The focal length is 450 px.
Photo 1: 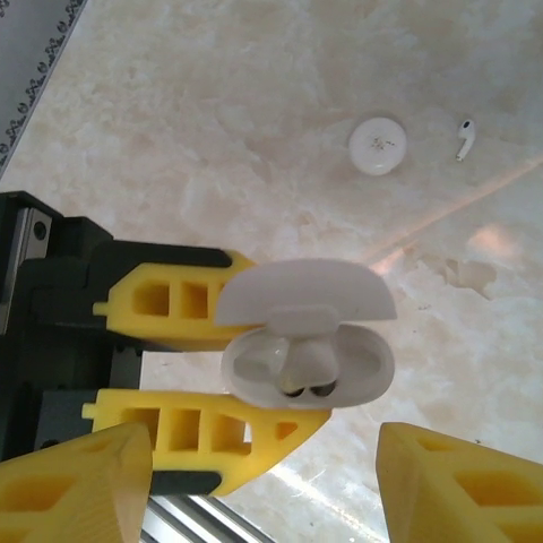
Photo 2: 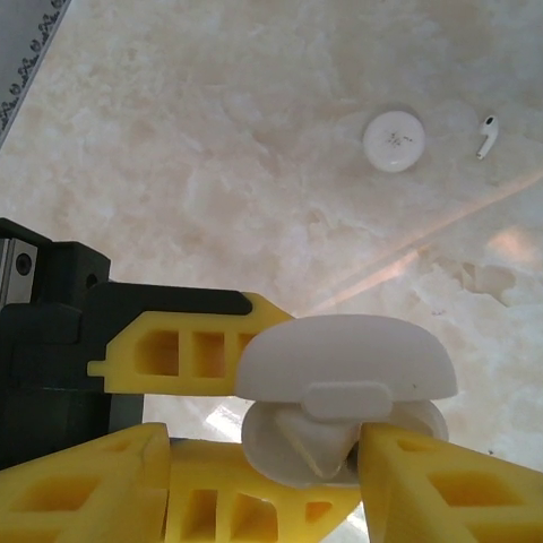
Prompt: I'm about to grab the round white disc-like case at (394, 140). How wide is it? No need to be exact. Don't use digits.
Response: Forty-nine millimetres

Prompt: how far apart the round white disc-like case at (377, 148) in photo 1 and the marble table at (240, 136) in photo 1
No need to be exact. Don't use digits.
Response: One hundred thirty-nine millimetres

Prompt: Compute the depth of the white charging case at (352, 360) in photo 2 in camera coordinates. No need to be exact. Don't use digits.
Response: Eighty-four millimetres

